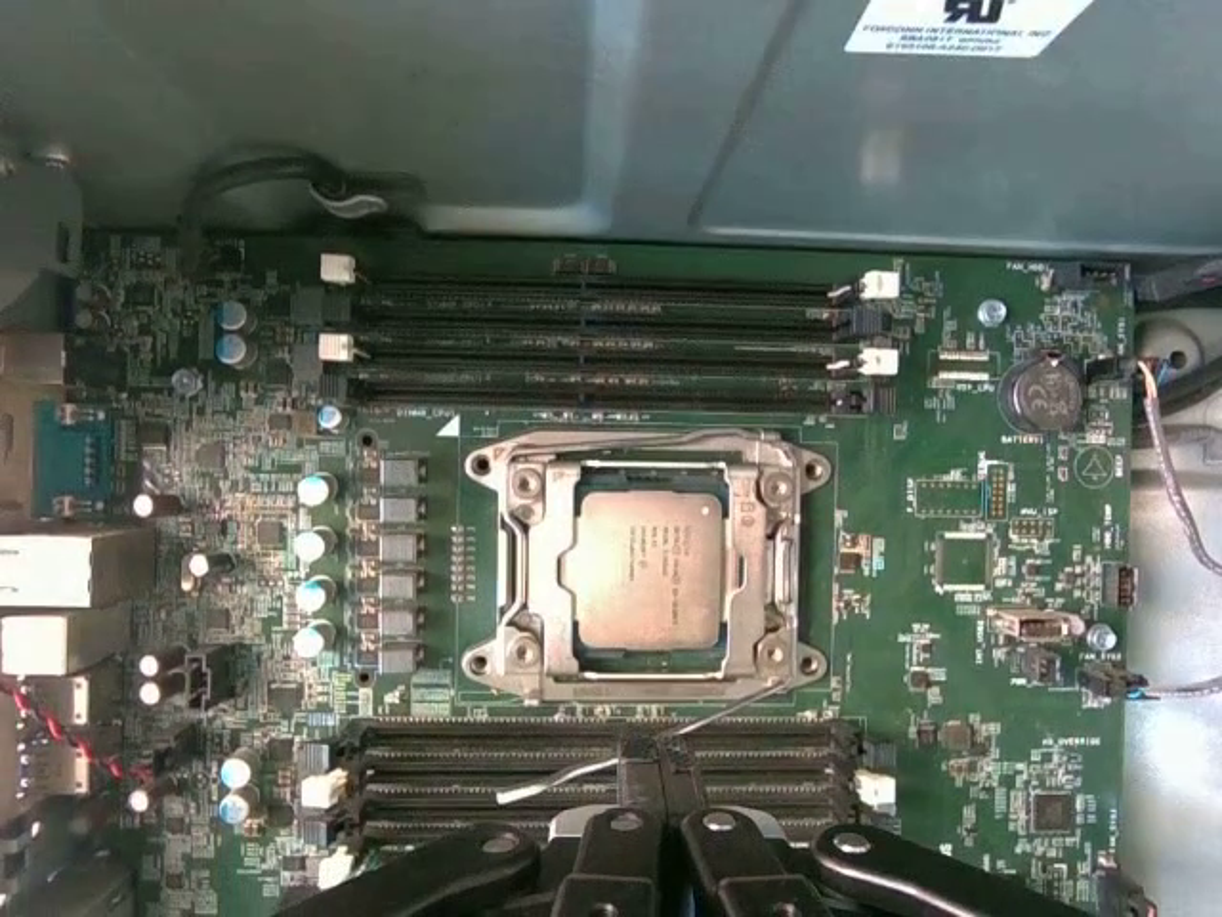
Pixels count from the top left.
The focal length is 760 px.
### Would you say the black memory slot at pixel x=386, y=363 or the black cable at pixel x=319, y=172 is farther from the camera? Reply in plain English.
Farther: the black memory slot

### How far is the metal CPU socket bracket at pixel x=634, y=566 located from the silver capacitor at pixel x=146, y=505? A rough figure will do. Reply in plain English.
About 129 millimeters, straight-line.

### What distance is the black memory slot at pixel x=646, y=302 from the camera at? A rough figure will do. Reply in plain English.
It's roughly 212 millimeters from the lens.

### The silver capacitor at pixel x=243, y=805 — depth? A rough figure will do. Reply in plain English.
The silver capacitor at pixel x=243, y=805 sits about 201 millimeters away.

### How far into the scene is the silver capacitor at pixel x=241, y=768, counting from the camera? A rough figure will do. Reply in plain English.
Somewhere near 201 millimeters.

